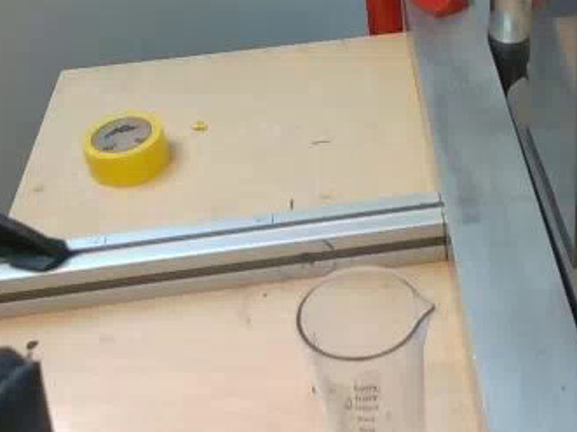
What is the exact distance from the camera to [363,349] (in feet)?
1.54

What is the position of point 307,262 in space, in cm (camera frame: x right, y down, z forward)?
(1.1, 2.7, 62.0)

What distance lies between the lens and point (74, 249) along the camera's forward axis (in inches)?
25.05

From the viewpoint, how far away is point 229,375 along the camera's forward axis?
57.4 cm

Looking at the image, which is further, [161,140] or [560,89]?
[161,140]

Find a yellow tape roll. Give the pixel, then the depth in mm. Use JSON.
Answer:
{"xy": [124, 147], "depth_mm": 721}

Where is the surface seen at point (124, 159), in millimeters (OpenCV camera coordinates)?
(-108, -38, 711)

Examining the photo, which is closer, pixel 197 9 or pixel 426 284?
pixel 426 284

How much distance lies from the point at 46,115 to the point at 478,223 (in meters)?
0.38

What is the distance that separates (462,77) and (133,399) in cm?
28.7

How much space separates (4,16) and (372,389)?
2.050 ft

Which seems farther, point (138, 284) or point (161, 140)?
point (161, 140)

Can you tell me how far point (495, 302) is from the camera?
0.51 meters

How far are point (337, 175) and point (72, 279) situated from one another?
183 millimetres

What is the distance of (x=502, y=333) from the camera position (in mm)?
495

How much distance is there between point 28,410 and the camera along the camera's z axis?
0.376 feet

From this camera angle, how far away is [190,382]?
57.4 cm

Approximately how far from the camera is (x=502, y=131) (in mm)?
621

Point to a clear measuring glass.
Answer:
(365, 398)
